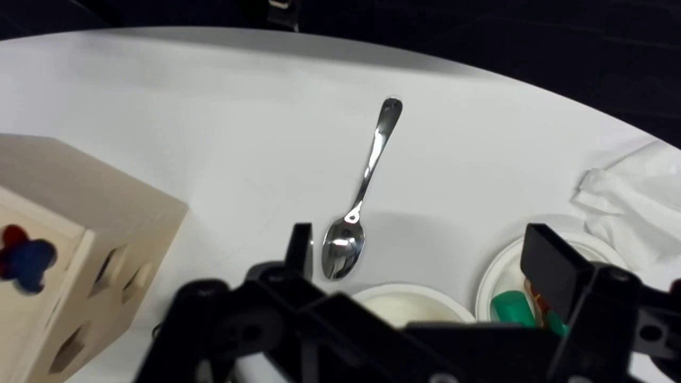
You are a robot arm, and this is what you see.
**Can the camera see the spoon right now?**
yep

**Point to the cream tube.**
cream tube not found

